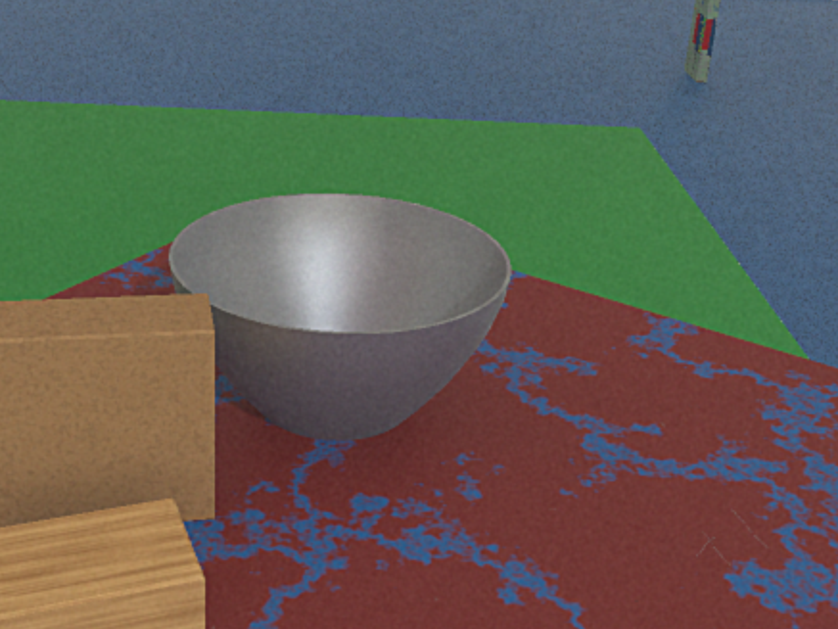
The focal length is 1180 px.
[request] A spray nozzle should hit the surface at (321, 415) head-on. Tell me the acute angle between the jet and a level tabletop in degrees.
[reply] 34 degrees
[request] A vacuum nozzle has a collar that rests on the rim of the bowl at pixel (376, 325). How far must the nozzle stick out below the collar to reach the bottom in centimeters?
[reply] 4.9 centimetres
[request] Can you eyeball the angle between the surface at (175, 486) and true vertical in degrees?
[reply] 0 degrees
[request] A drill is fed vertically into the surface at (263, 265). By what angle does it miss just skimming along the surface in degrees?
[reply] 27 degrees
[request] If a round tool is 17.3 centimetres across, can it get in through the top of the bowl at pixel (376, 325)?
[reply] no
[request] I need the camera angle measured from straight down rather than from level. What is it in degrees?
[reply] 63 degrees
